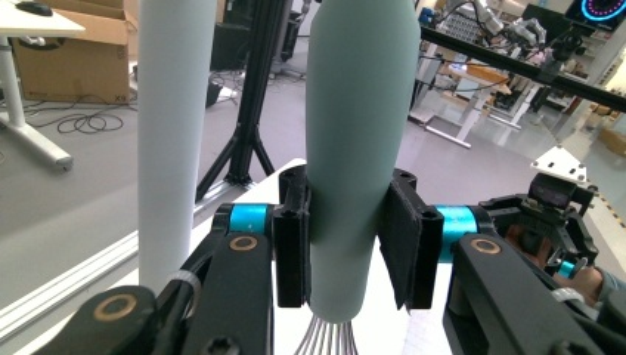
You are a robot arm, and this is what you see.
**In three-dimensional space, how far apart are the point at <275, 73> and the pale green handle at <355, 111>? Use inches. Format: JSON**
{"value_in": 144.5}

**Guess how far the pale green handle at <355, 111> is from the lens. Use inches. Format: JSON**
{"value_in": 3.0}

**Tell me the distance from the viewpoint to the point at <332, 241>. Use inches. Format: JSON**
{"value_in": 3.8}

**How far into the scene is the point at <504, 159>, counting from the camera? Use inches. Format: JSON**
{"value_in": 136.6}

